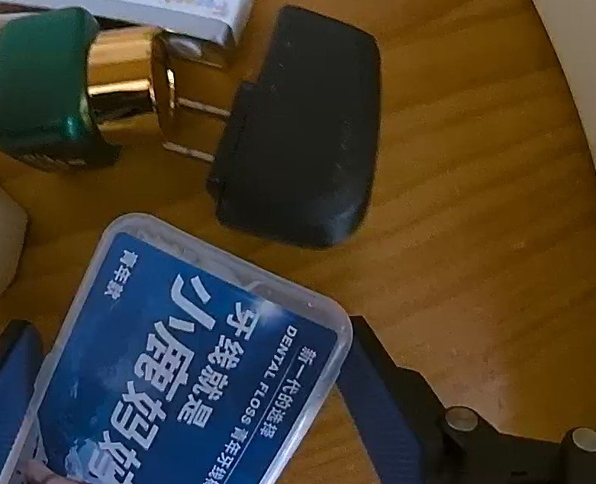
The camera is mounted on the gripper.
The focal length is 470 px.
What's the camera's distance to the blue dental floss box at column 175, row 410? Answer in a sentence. It's about 9.4 cm away.
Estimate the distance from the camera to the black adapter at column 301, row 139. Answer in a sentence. It's about 10.7 cm away.
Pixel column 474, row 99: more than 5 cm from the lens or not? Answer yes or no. Yes.
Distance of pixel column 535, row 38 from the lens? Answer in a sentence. The camera is 13.8 cm from pixel column 535, row 38.
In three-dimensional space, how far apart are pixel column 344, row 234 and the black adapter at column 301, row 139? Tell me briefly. About 2.4 cm, straight-line.
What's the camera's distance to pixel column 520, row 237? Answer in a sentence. Pixel column 520, row 237 sits about 13.4 cm away.
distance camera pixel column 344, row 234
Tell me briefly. Roughly 11.2 cm.
